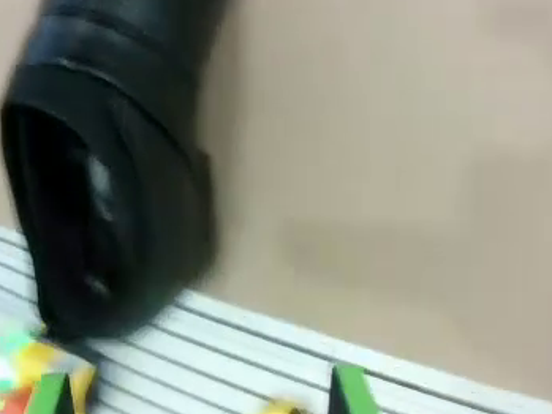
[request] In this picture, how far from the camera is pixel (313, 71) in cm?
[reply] 25.0 cm
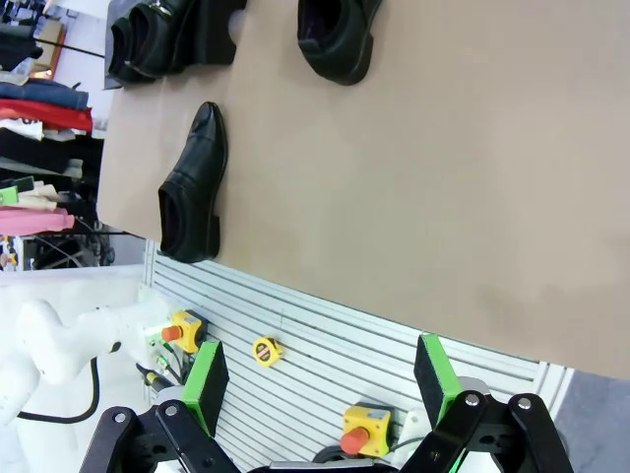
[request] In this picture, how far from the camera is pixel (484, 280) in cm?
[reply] 36.6 cm
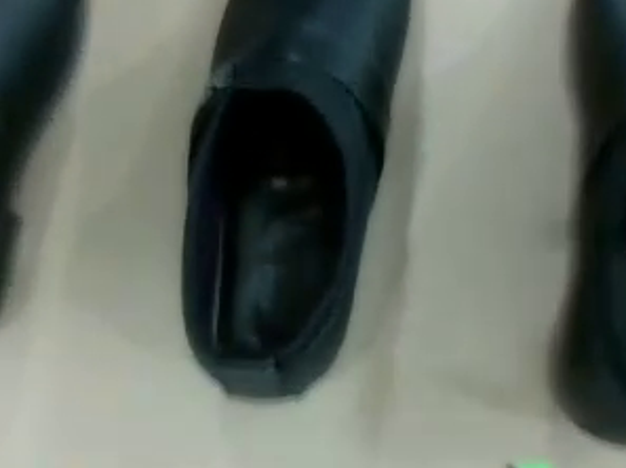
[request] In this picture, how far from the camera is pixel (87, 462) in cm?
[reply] 36.5 cm
